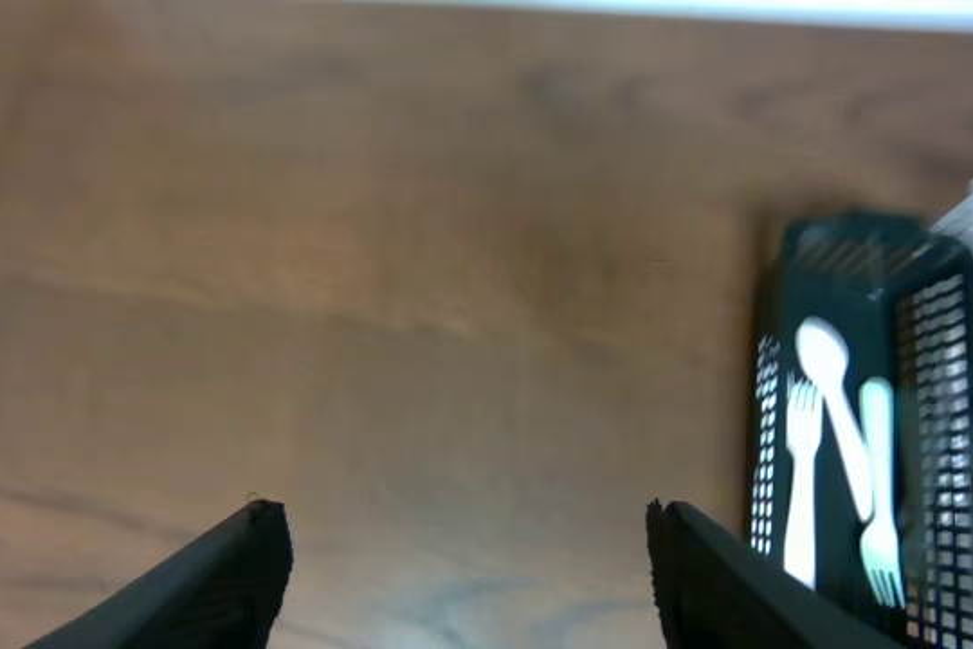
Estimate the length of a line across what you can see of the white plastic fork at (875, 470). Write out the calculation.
Real span: about 16.2 cm
Endpoints: (869, 379), (885, 606)
Span in the image = sqrt((885 - 869)^2 + (606 - 379)^2) = 228 px
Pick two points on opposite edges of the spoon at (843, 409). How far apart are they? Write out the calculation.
Real span: about 12.7 cm
Endpoints: (809, 317), (869, 477)
Span in the image = sqrt((869 - 809)^2 + (477 - 317)^2) = 171 px
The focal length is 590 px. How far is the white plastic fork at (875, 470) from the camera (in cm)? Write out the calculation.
Distance from the camera = focal length * real span / span in the image = 590 * 16.2 / 228 = 41.9 cm
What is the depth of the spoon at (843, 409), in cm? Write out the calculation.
Distance from the camera = focal length * real span / span in the image = 590 * 12.7 / 171 = 43.8 cm
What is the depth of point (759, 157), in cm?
51.6
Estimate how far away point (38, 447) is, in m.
0.498
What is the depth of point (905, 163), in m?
0.504
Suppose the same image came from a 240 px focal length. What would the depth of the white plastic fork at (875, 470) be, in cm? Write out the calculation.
Distance from the camera = focal length * real span / span in the image = 240 * 16.2 / 228 = 17.1 cm
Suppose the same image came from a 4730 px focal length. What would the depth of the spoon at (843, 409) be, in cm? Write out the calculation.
Distance from the camera = focal length * real span / span in the image = 4730 * 12.7 / 171 = 351.3 cm
